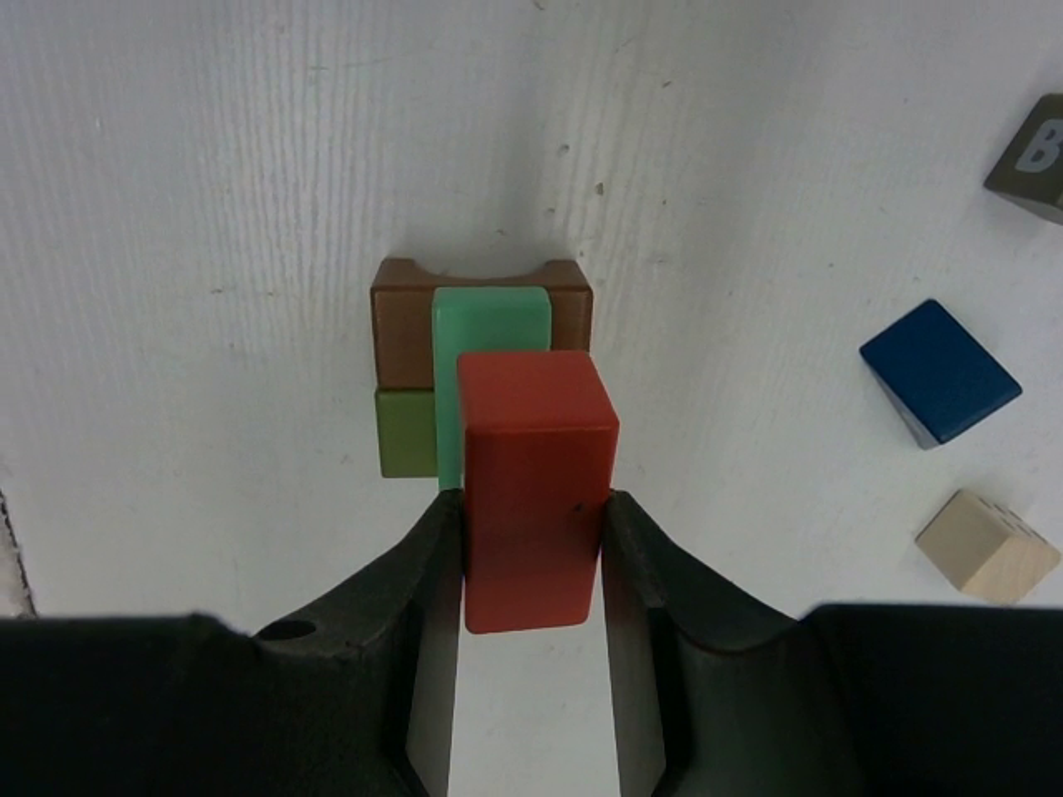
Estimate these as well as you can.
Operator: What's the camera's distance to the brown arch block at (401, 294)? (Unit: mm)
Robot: 170 mm
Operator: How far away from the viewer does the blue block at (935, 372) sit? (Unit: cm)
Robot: 21.4 cm
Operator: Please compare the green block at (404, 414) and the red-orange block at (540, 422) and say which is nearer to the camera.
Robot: the red-orange block
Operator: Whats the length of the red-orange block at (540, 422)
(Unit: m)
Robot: 0.063 m
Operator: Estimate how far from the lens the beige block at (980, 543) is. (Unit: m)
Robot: 0.244 m
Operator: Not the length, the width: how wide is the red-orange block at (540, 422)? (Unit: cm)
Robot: 2.9 cm
